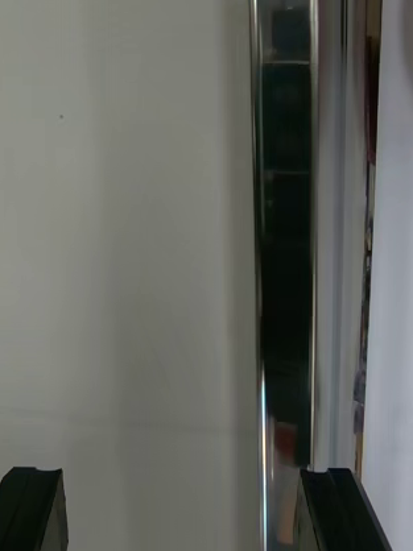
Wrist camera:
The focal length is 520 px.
Operator: checking depth order, the point at (13, 363) or the point at (20, 11) nearer the camera?
Robot: The point at (20, 11)
Operator: Need the closer of the point at (217, 481) and the point at (213, 57) to the camera.
Robot: The point at (213, 57)
Operator: Find the depth of the point at (223, 129). In cm, please. A rough figure will do.
Robot: Approx. 12cm
